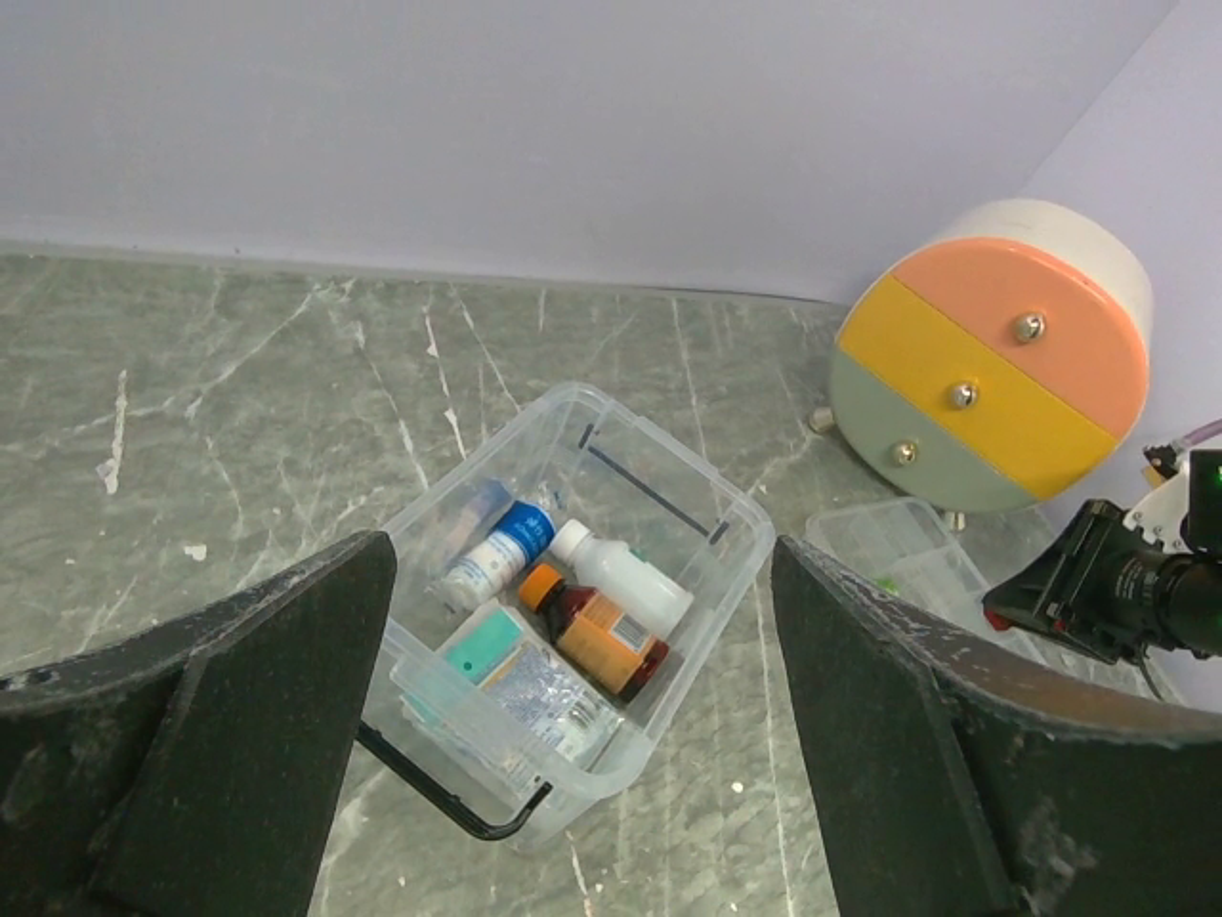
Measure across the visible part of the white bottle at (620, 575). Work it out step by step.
Real size ≈ 10.1 cm
Edge pixels: (558, 531), (681, 618)
Apparent size = √((681 − 558)² + (618 − 531)²) = 151 px
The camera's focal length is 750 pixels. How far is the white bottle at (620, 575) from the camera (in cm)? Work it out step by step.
Distance from the camera = focal length × real size / apparent size = 750 × 10.1 / 151 = 50.2 cm
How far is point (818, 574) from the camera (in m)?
0.12
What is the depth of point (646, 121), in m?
0.66
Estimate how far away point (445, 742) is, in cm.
42.6
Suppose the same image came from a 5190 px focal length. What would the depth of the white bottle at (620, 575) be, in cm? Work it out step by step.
Distance from the camera = focal length × real size / apparent size = 5190 × 10.1 / 151 = 347.1 cm
